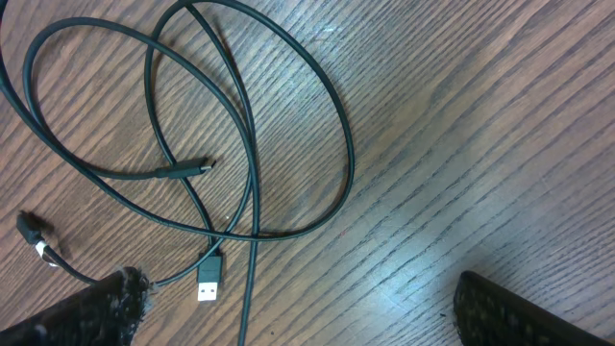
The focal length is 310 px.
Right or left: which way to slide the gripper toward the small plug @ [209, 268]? left
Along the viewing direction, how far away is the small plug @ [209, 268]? 203 millimetres
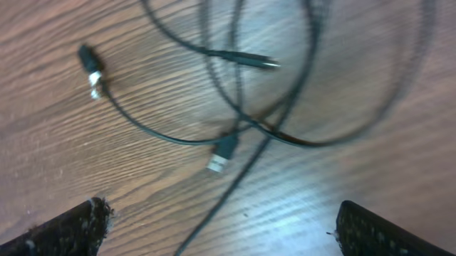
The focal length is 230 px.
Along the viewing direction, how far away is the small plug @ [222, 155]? 179 millimetres
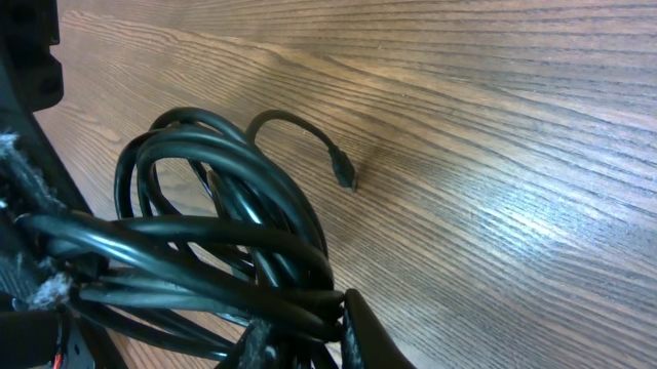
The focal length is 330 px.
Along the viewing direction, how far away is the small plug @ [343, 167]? 238 millimetres
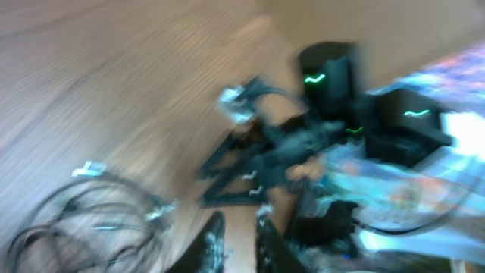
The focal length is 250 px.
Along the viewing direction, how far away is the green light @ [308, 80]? 260 millimetres
